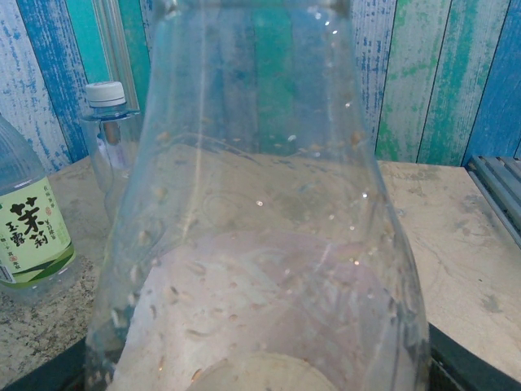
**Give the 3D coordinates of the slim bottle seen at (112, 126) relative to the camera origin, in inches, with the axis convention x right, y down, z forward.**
(-5.5, -2.6, 11.7)

